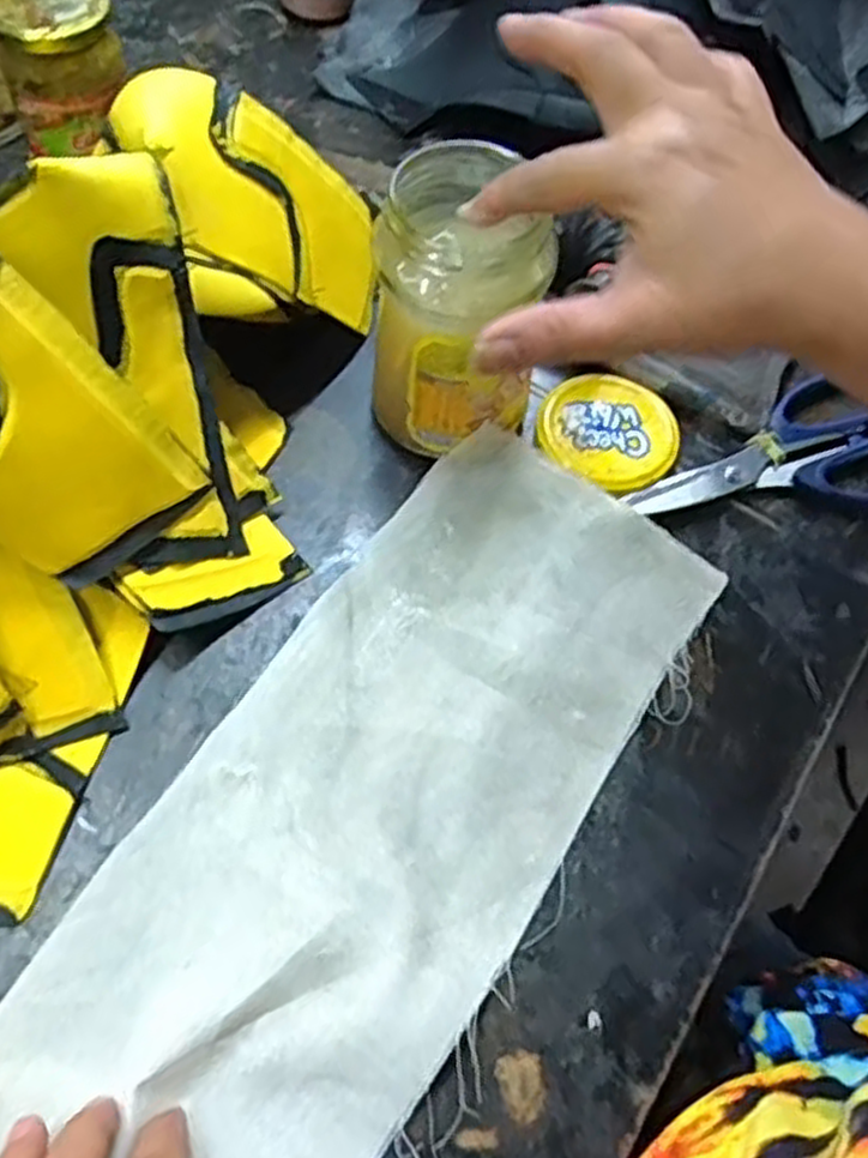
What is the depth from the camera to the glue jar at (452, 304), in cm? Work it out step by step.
Opposite edges: (442, 141), (438, 457)
Real size parallel to the image plane ≈ 14.4 cm
Size in pixels = sqrt((442 - 438)^2 + (457 - 141)^2) = 316 px
Focal length ≈ 920 px
Depth = focal length * real size / size in pixels = 920 * 14.4 / 316 = 41.9 cm
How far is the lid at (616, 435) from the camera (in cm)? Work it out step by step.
Opposite edges: (544, 399), (672, 468)
Real size parallel to the image plane ≈ 7.4 cm
Size in pixels = sqrt((672 - 544)^2 + (468 - 399)^2) = 145 px
Depth = focal length * real size / size in pixels = 920 * 7.4 / 145 = 47.0 cm
